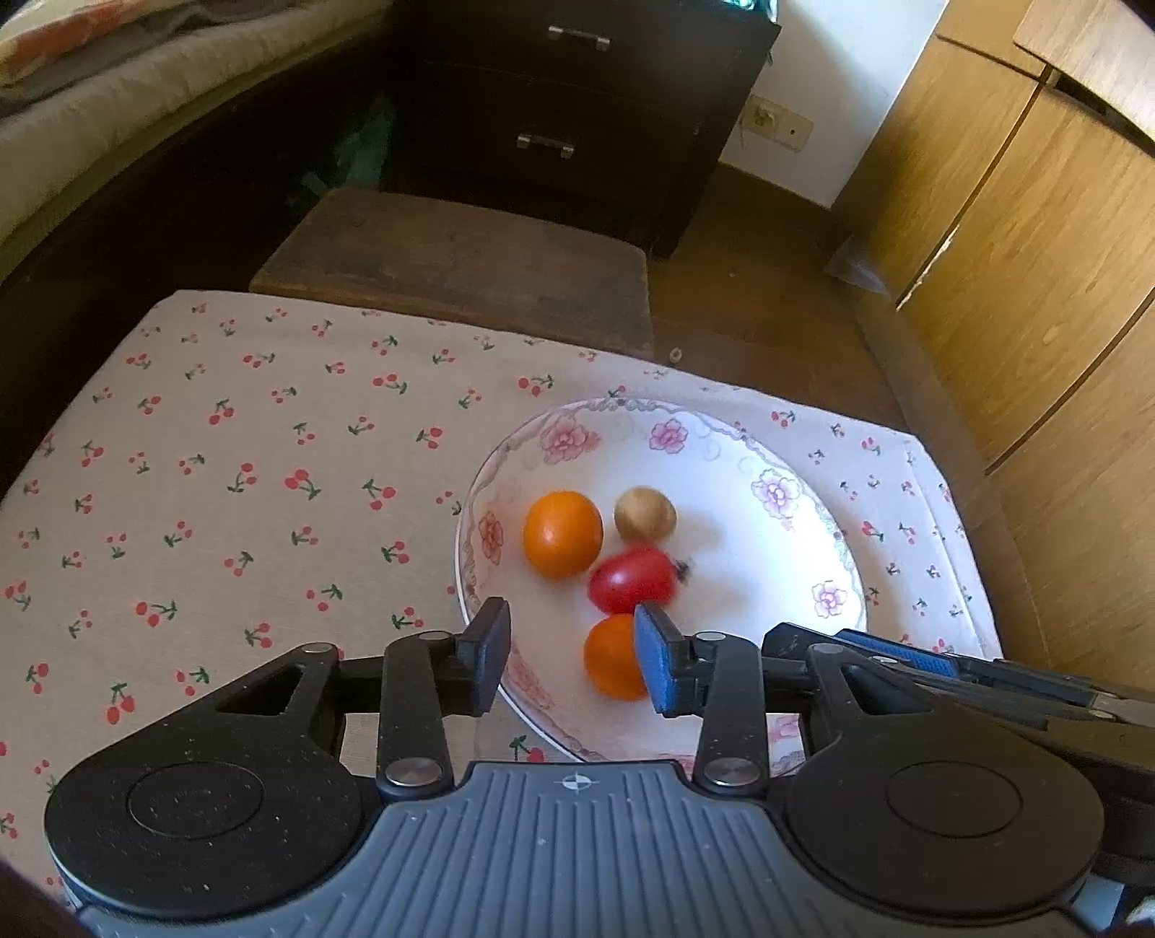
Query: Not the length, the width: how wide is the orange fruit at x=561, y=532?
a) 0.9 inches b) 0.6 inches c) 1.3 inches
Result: c)
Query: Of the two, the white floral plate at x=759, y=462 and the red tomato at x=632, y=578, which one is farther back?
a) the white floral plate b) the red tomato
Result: a)
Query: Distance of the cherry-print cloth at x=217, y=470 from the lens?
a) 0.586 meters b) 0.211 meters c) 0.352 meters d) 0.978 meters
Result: b)
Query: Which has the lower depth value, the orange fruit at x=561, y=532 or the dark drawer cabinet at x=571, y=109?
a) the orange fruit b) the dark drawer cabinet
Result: a)
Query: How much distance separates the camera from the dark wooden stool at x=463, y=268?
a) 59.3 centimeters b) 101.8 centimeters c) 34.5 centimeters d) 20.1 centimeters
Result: c)
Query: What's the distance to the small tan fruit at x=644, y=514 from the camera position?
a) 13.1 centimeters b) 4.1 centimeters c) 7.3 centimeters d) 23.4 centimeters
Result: d)
